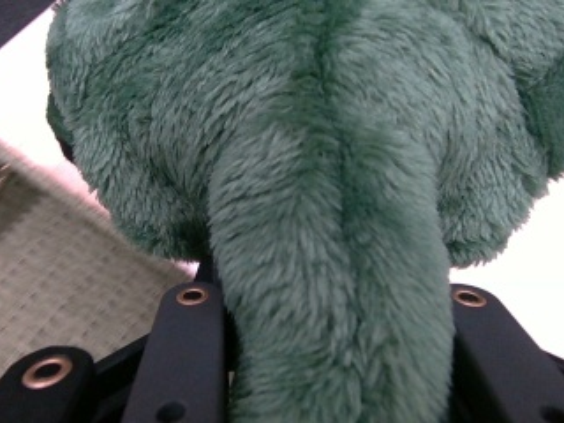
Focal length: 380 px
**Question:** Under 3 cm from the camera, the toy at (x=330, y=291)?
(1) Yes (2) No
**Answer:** 2

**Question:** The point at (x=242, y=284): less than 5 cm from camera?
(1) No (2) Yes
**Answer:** 1

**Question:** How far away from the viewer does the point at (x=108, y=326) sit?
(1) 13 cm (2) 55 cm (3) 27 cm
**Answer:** 3

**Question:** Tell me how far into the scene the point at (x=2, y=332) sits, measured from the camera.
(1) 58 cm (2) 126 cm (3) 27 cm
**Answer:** 3

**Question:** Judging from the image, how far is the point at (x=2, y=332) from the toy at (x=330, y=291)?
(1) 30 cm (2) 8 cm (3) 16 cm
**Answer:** 1

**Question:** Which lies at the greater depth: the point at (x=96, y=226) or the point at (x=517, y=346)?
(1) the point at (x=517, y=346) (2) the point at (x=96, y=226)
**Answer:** 2

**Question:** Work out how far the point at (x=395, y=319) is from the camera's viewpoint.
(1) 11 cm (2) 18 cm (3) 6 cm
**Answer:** 3

